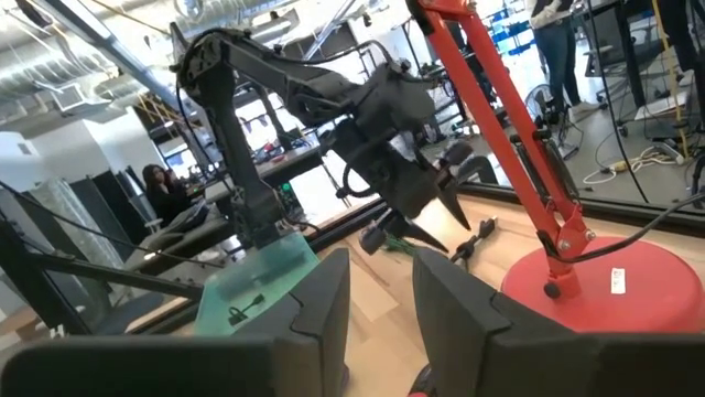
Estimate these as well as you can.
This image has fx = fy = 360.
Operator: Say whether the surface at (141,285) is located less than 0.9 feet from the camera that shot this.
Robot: no
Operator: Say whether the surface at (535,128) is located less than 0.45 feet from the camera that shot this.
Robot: no
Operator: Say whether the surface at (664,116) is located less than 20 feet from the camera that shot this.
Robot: yes
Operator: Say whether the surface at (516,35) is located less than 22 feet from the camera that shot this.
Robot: yes
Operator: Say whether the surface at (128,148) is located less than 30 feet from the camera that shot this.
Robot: yes
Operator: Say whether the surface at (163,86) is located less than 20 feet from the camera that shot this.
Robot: yes
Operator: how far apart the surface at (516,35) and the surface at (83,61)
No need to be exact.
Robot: ~16 feet
